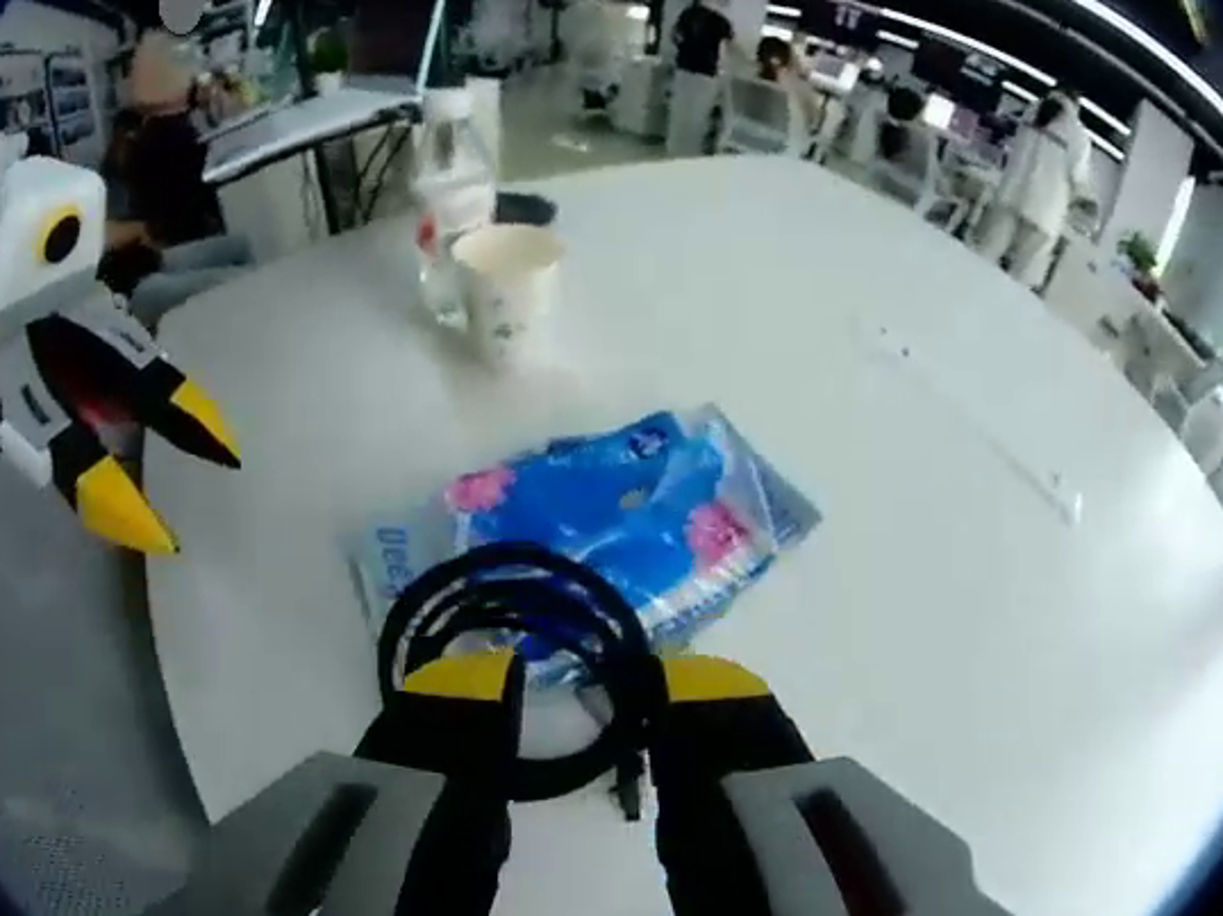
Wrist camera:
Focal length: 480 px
Which is horizontally closer to the image's right edge, the blue tissue pack or the bottle at 451,171?

the blue tissue pack

Suppose I flip the picture like a mirror. Where does the bottle at 451,171 land relative to the blue tissue pack: left or right?

right

